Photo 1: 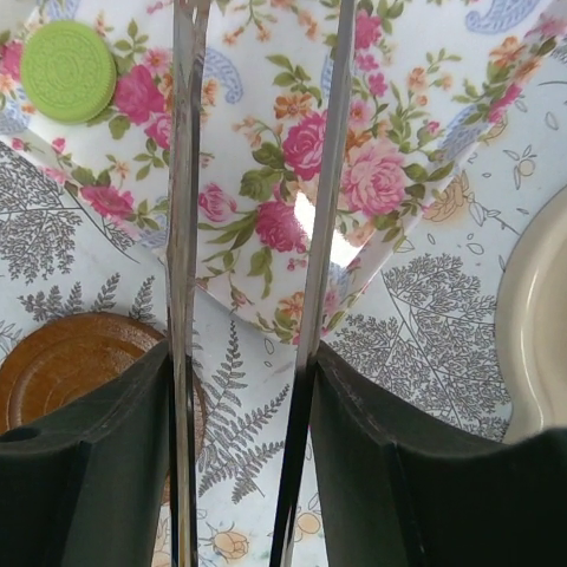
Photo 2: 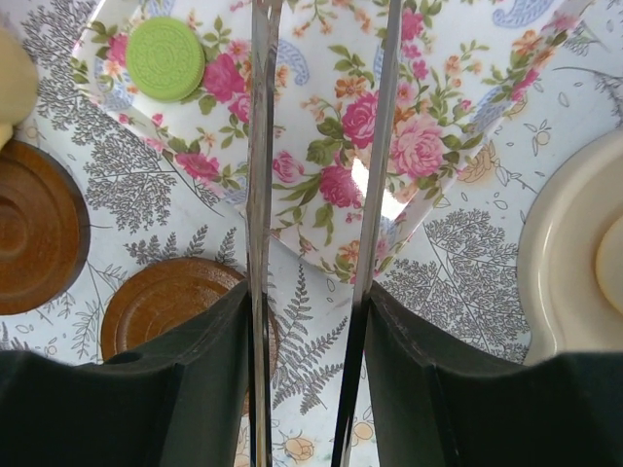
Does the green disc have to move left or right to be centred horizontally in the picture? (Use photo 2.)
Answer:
right
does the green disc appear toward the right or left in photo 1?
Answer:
left
